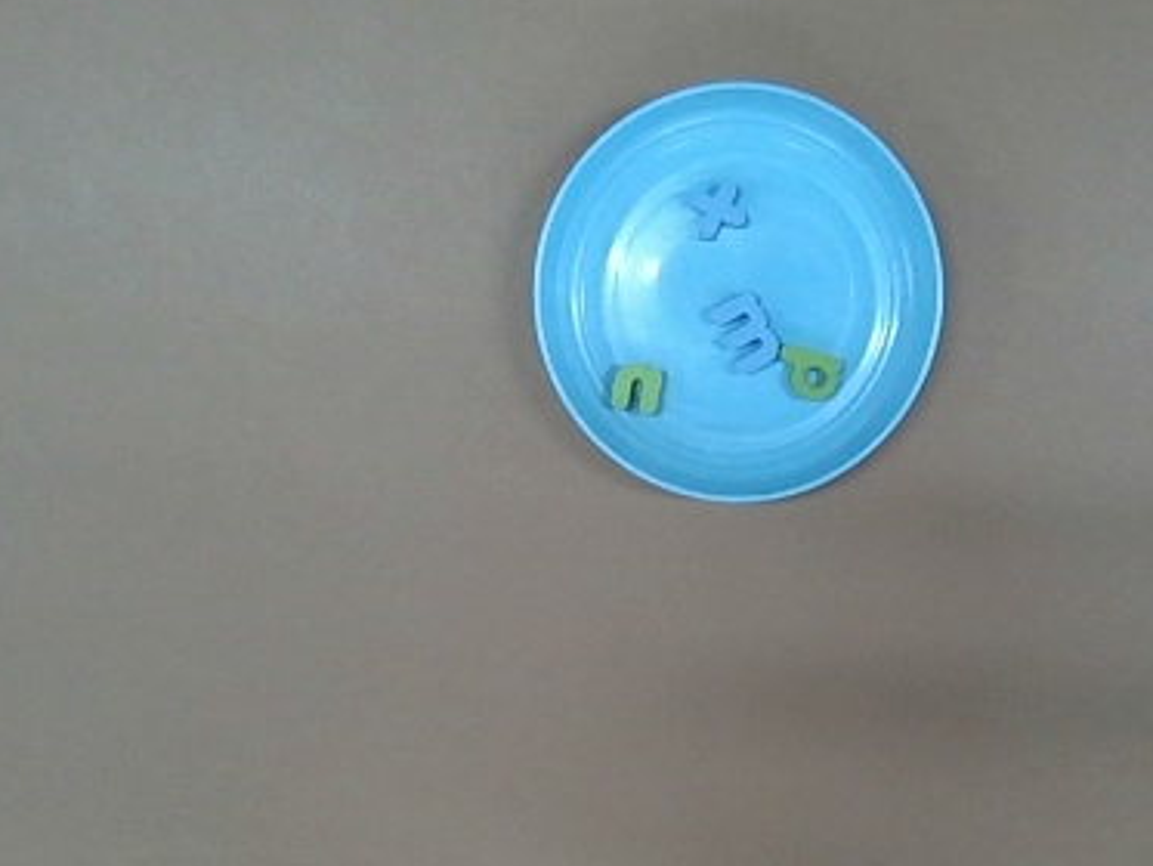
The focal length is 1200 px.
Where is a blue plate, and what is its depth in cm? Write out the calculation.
Position in the image: (650, 233)
Edges: (738, 85), (738, 502)
Size in the image = 502 - 85 = 417 px
True size ≈ 19.9 cm
Depth = focal length × true size / size in the image = 1200 × 19.9 / 417 = 57.3 cm
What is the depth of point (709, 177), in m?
0.59
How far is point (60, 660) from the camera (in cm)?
62.6
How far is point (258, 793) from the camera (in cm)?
64.7
